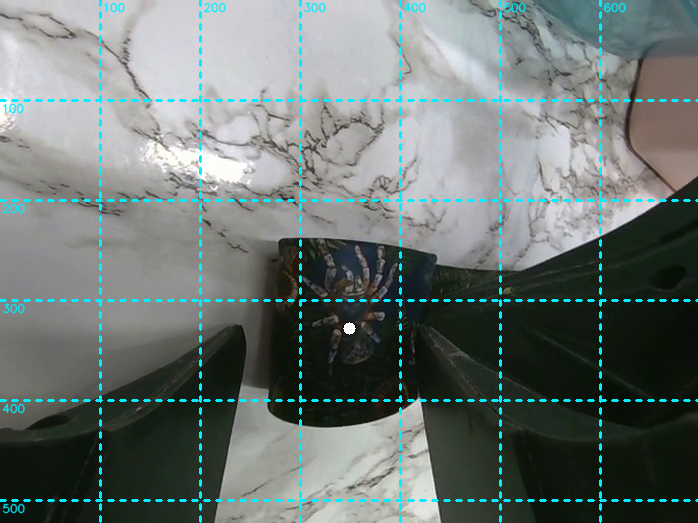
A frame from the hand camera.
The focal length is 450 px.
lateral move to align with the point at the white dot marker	0.3 inches right.
